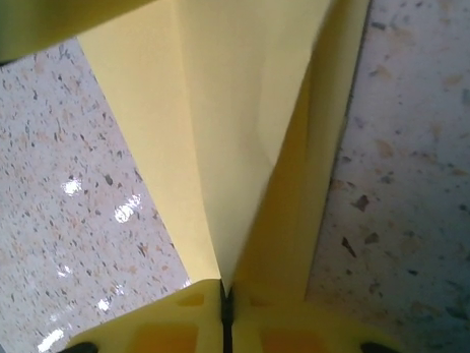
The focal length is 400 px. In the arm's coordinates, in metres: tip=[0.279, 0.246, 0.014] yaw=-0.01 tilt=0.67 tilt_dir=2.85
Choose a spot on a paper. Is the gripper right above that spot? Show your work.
Paper: pixel (241, 108)
Where the gripper would land: (246, 284)
Offset right in the picture ≈ 0.000 m
Offset up in the picture ≈ 0.045 m
Picture right, in the arm's axes = (cos(yaw), sin(yaw)) = (cos(-0.01), sin(-0.01)) = (1.000, -0.010)
Picture up, in the arm's axes = (-sin(yaw), cos(yaw)) = (0.010, 1.000)
Move = offset right × picture right + offset up × picture up = 0.000 × (1.000, -0.010) + 0.045 × (0.010, 1.000) = (0.000, 0.045) m
Goal = tip + move = (0.279, 0.246) + (0.000, 0.045) = (0.279, 0.291) m
Length of the move = √(0.000² + 0.045²) = 0.045 m
Lined up (within 0.02 m)? 0.045 ≥ 0.02, so no
